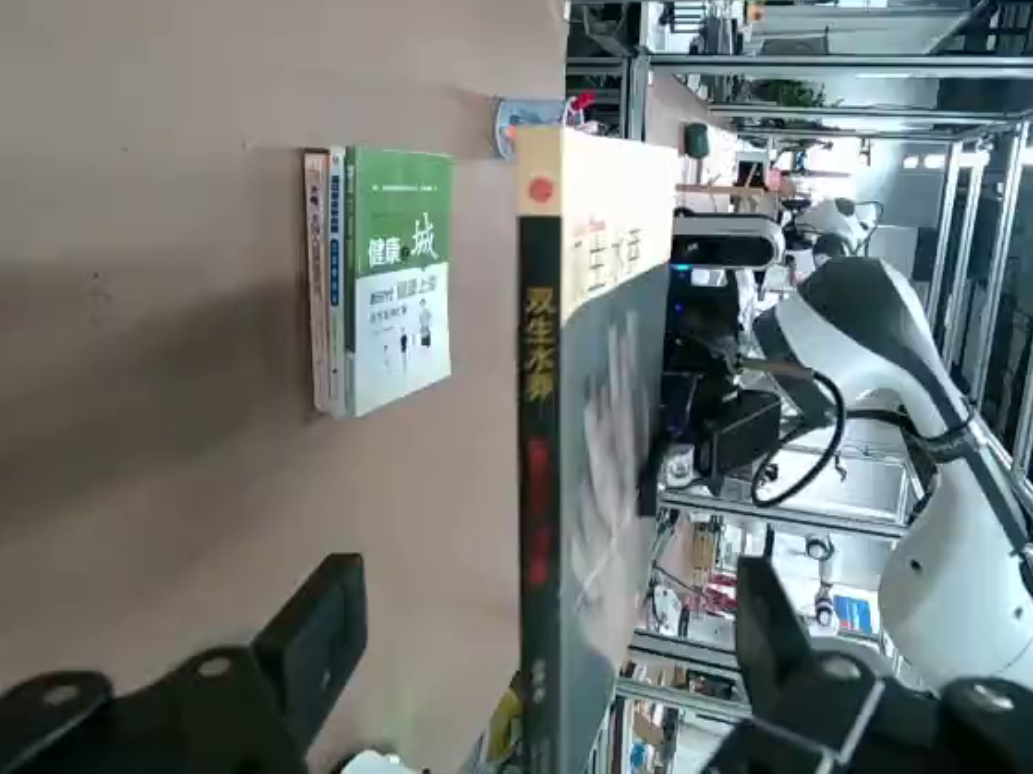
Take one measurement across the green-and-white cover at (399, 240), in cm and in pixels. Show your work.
True span: about 23.5 cm
Edges: (399, 152), (399, 398)
Span in the image = 398 - 152 = 246 px
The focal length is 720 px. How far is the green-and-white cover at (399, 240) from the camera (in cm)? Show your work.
Depth = focal length * true span / span in the image = 720 * 23.5 / 246 = 68.8 cm
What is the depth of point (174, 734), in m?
0.09
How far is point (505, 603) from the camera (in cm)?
120.4
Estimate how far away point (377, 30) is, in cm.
67.9
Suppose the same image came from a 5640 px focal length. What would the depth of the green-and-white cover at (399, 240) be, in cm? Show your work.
Depth = focal length * true span / span in the image = 5640 * 23.5 / 246 = 538.8 cm
